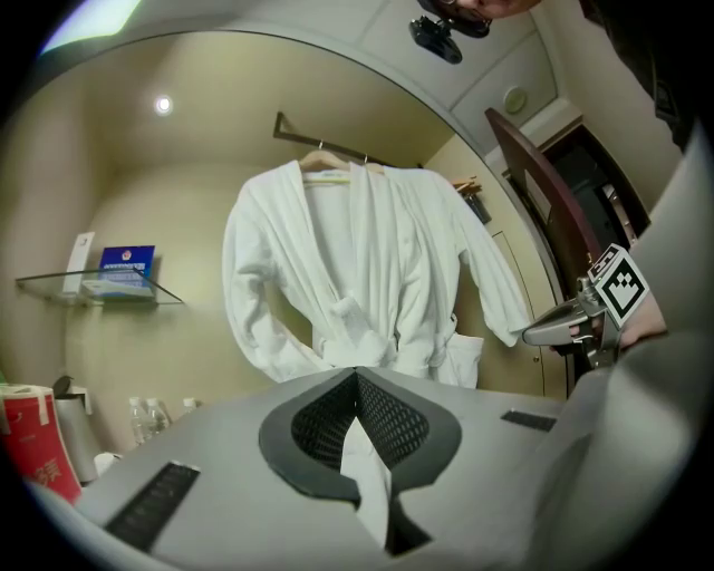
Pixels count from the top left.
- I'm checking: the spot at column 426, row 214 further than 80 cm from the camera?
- No
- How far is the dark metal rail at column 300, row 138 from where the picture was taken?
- Roughly 45.0 cm
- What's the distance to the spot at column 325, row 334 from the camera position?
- Roughly 28.9 cm
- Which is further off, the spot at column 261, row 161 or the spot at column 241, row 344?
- The spot at column 261, row 161
